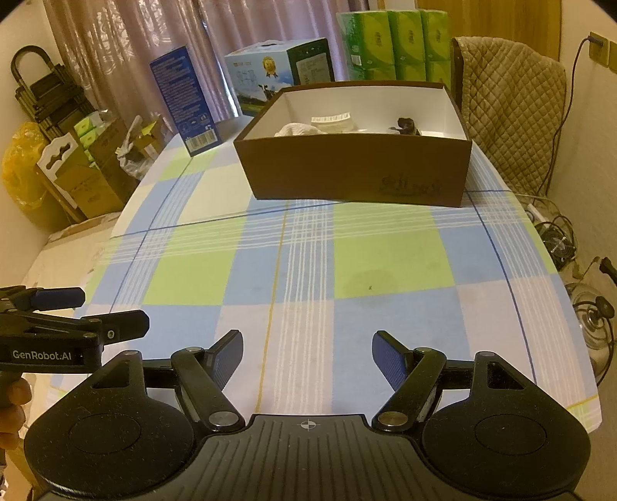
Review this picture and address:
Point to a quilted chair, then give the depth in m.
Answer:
(509, 112), 0.596 m

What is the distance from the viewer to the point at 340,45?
115.6cm

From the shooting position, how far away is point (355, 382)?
269 millimetres

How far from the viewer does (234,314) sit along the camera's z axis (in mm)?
350

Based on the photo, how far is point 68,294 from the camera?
0.189 m

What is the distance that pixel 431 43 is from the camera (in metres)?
0.458

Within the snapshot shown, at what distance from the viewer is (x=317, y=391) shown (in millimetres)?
271

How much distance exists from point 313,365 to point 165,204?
18.35 inches

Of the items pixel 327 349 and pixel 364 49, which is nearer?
pixel 327 349

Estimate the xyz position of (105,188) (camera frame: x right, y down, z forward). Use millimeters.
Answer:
(-909, -348, 1030)

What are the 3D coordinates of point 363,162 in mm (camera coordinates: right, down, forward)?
(77, -142, 372)

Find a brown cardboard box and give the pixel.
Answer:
(359, 170)

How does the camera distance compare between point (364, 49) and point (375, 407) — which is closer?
point (375, 407)

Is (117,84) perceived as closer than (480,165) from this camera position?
No

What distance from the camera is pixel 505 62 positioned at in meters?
0.491

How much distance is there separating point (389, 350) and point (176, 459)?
0.284ft

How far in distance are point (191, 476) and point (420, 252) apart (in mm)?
360

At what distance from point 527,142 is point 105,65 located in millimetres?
2168

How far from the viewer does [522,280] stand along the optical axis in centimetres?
29.0
